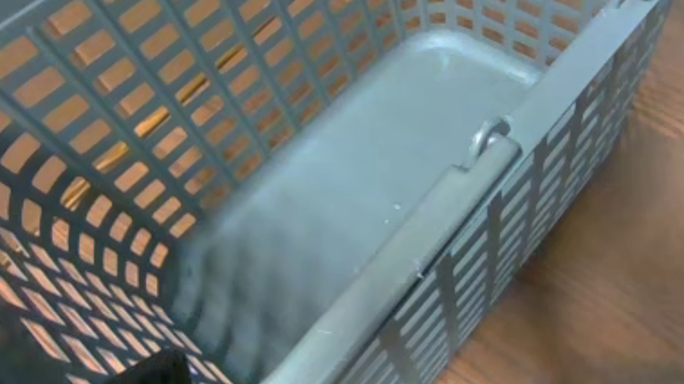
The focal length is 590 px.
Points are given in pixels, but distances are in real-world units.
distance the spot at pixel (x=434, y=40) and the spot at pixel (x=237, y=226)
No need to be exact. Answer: 257 mm
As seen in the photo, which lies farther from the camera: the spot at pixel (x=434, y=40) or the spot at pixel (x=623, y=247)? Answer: The spot at pixel (x=434, y=40)
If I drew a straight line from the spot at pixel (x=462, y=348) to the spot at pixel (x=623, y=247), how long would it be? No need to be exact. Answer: 150 mm
